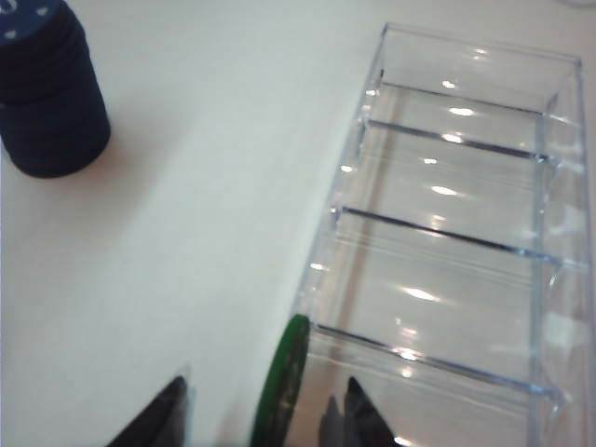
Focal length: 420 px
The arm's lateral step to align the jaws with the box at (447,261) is 0.057 m to the right.
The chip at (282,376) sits 0.009 m from the gripper's fingertips.
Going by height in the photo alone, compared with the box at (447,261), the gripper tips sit lower.
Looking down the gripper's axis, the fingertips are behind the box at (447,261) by 0.056 m.
